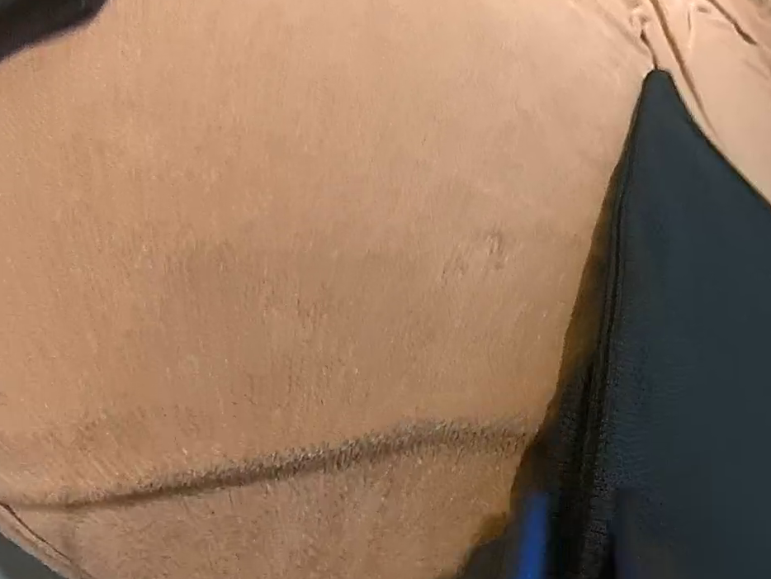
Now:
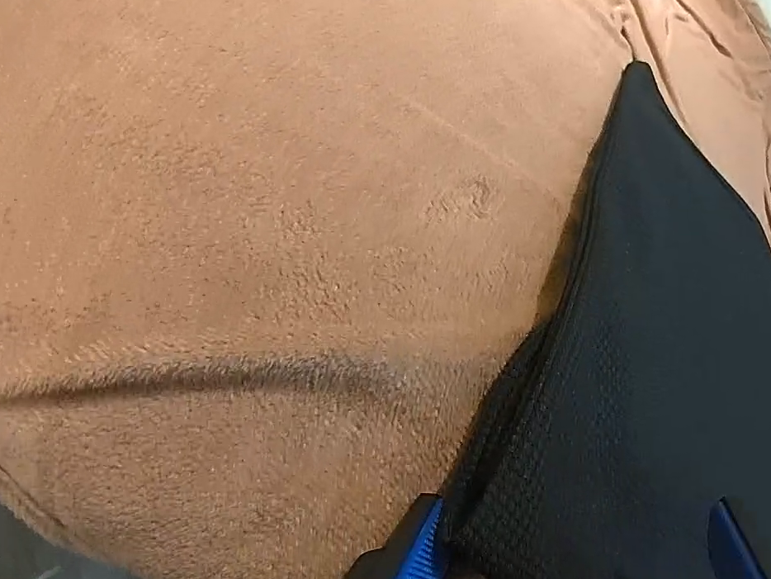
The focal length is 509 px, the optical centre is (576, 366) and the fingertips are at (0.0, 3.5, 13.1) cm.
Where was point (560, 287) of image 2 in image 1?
[593, 328]
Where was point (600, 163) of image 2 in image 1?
[623, 188]
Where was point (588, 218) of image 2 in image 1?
[615, 250]
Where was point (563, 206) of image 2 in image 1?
[584, 241]
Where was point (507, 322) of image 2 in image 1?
[529, 378]
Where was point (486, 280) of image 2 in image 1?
[506, 337]
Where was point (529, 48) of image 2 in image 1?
[544, 70]
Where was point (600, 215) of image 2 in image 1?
[627, 244]
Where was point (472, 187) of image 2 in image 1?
[488, 239]
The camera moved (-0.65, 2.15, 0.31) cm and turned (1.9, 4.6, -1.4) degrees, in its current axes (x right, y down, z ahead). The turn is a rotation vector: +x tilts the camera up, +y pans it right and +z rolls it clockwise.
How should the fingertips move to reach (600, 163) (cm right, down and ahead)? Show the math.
Same point in image 1: (623, 188)
Lens distortion: too large to triangulate
Estimated depth ≈ 21.4 cm
Right of the camera ≈ 1.1 cm
Down from the camera ≈ -9.0 cm
From the fingertips = (right, down, depth) − fingertips = (1.1, -9.0, 21.4) − (0.0, 3.5, 13.1) = (1.1, -12.5, 8.3) cm
Between the fingers? no
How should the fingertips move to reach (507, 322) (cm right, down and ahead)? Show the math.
Same point in image 1: (529, 378)
Lens distortion: small
With the camera's turn undone = (529, 378) rotated by (-1.9, -4.6, 1.4) degrees = (487, 393)
Disparity in y = 393 − 322 = 71 px
Pixels from centre = 393 − 366 = 27 px
Depth = (focal length × move down − pixels from centre × move ahead) ÷ disparity = (509 × 2.15 − 27 × 0.31) ÷ 71 = (1094.35 − 8.37) ÷ 71 = 1085.98 ÷ 71 = 15.3 cm
Right of the camera = (x − centre x) × depth ÷ focal length = (507 − 576) × 15.3 ÷ 509 = -2.1 cm
Down from the camera = (y − centre y) × depth ÷ focal length = (322 − 366) × 15.3 ÷ 509 = -1.3 cm
From the fingertips = (right, down, depth) − fingertips = (-2.1, -1.3, 15.3) − (0.0, 3.5, 13.1) = (-2.1, -4.8, 2.2) cm
Between the fingers? no
